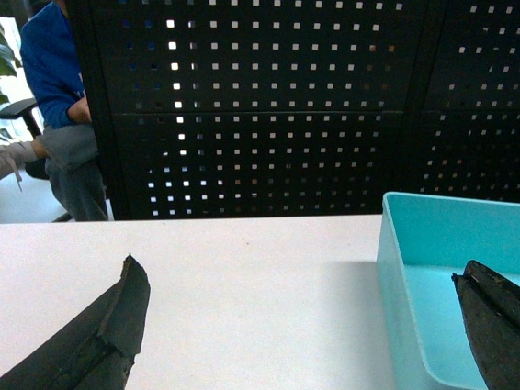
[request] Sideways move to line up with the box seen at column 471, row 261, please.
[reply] Right: 1.8 inches.
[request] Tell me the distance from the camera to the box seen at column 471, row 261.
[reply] 4.0 inches.
